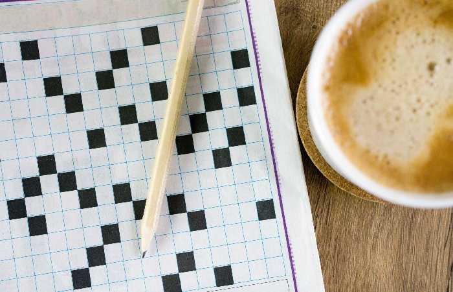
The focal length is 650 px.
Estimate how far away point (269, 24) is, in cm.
33.0
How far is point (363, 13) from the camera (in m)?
0.276
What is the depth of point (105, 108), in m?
0.331
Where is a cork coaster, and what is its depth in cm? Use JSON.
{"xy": [315, 151], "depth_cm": 31.6}
